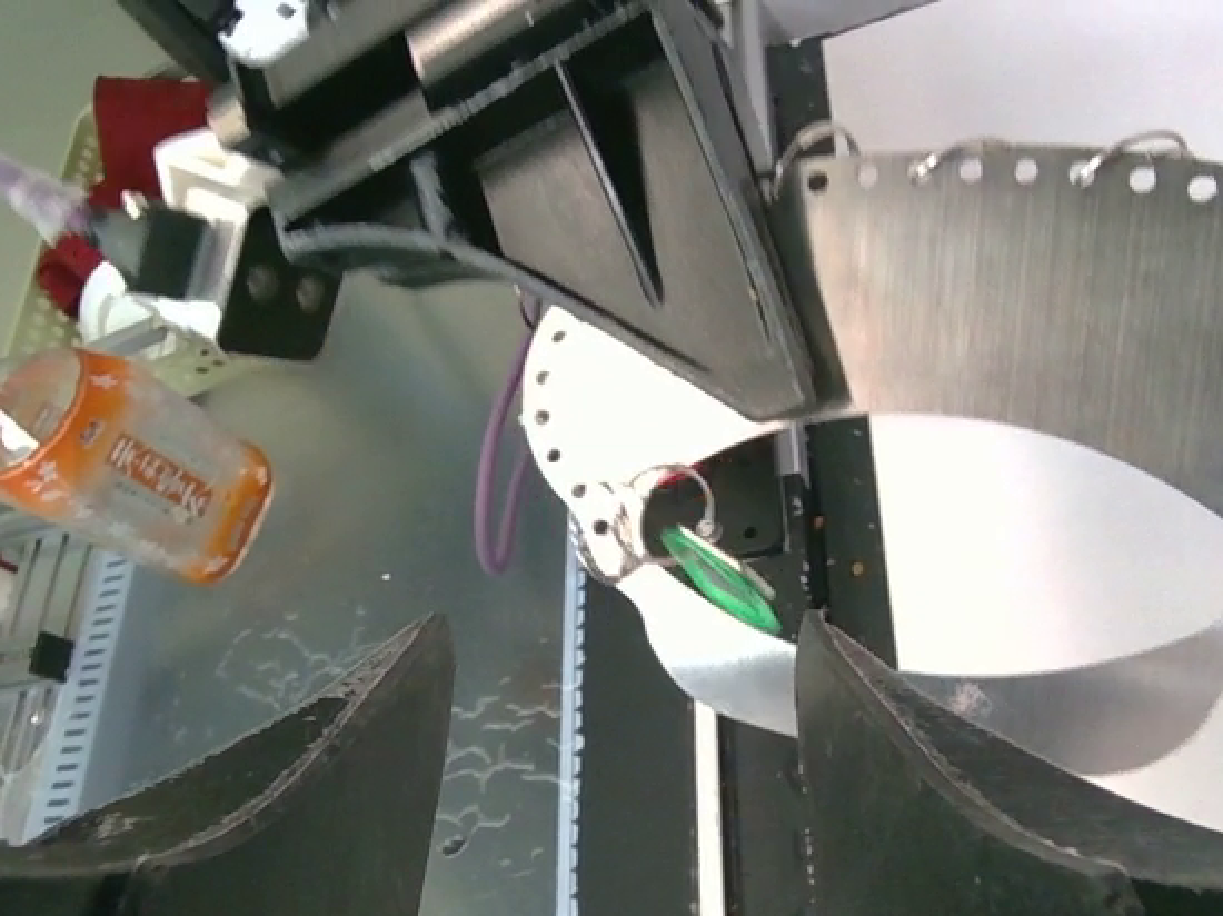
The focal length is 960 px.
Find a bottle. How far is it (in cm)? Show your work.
Position in the image: (107, 456)
Opposite edges: (50, 520), (123, 358)
Size in the image = √((123 − 50)² + (520 − 358)²) = 178 px
Actual size ≈ 9.6 cm
Distance = focal length × actual size / size in the image = 960 × 9.6 / 178 = 51.8 cm
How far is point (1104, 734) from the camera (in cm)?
17.5
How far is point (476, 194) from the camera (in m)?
0.20
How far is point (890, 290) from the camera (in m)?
0.18
